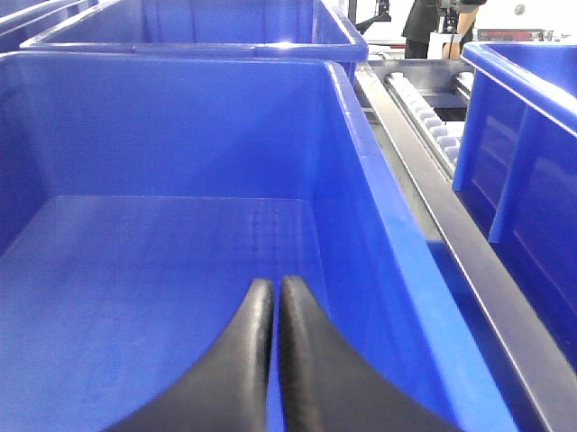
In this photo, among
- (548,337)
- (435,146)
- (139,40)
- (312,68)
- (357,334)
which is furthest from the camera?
(139,40)

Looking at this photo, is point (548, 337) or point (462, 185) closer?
point (548, 337)

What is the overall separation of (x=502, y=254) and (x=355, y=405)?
41.6 centimetres

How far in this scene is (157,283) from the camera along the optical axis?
1.280 ft

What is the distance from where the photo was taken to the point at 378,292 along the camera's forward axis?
0.21m

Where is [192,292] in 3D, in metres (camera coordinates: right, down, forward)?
(-0.073, 0.083, 0.381)

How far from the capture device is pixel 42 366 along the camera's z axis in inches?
12.44

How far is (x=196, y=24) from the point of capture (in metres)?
0.90

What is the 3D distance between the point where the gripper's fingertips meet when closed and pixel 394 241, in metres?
0.09

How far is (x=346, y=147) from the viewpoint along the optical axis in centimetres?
30.6

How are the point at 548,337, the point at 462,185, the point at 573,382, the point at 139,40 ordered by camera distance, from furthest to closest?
the point at 139,40, the point at 462,185, the point at 548,337, the point at 573,382

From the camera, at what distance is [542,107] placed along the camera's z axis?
13.40 inches

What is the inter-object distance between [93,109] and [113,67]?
0.165 feet

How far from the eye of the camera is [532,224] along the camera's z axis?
0.39m

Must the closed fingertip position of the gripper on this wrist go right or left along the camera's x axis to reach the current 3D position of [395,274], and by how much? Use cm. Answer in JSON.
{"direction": "right", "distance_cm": 4.8}

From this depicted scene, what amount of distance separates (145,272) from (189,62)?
7.98 inches

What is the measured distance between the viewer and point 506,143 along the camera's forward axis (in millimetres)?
423

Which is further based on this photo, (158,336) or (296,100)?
(296,100)

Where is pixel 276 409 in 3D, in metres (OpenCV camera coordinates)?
(-0.001, 0.137, 0.286)

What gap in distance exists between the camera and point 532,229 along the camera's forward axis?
15.15 inches

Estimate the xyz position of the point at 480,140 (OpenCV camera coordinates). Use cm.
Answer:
(21.4, -5.8, 47.2)

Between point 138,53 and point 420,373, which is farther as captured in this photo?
point 138,53

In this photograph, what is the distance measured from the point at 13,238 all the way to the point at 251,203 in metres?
0.24

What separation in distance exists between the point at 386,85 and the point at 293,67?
60.6 cm

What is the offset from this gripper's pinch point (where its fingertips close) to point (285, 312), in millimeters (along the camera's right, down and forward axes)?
(1, -4, -21)

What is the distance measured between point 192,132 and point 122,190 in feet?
0.36

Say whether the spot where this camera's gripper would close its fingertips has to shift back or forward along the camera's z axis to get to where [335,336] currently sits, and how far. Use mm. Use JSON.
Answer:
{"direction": "back", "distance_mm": 33}
